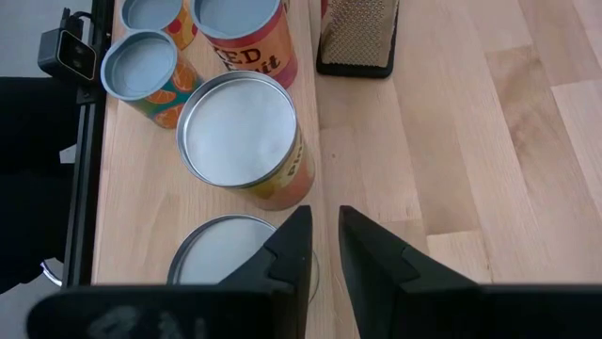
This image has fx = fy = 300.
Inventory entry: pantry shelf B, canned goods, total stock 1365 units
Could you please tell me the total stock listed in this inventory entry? 1365 units
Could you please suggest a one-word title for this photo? Workspace
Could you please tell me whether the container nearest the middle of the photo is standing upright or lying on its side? It is standing upright.
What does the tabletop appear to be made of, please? It appears to be made of wood.
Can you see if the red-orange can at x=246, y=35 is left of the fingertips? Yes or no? Yes
